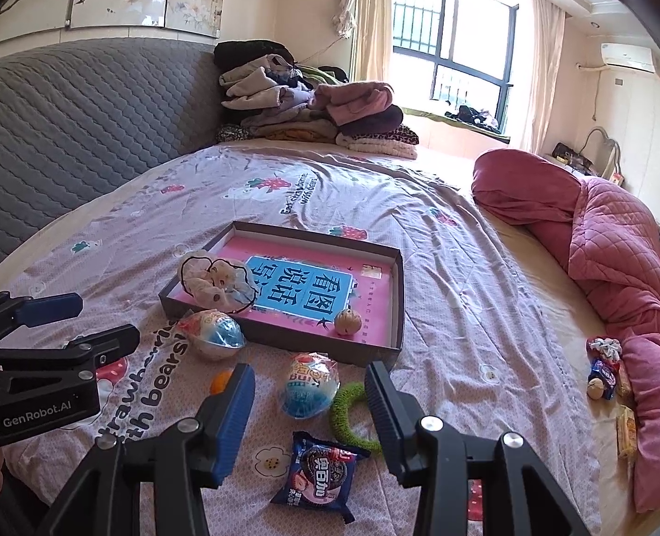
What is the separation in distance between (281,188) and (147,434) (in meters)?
0.62

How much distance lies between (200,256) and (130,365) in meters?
0.16

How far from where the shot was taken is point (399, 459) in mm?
66

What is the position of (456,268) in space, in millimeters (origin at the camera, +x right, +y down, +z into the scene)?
(238, -4, 499)

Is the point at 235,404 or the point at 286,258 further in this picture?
the point at 286,258

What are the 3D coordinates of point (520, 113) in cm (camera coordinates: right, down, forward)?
(199.5, -166.9, 216.7)

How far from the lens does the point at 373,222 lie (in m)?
0.60

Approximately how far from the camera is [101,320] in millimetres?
295

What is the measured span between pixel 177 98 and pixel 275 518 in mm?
1373

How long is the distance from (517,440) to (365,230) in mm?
532

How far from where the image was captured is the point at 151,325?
308 mm

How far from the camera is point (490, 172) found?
791mm

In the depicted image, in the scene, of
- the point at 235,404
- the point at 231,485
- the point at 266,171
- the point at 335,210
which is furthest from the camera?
the point at 266,171

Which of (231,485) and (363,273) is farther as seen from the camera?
(363,273)

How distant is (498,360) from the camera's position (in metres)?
0.32

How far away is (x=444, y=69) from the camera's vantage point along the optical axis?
258.2 cm

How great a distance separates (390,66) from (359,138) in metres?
1.61

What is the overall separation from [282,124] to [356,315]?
124.3 cm

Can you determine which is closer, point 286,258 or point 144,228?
point 286,258

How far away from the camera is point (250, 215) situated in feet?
1.88

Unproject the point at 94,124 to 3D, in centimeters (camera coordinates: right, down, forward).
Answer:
(-71.4, -48.0, 57.9)

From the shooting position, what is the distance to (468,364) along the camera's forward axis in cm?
31.1

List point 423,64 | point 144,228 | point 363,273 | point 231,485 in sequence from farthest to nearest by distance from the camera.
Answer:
point 423,64
point 144,228
point 363,273
point 231,485
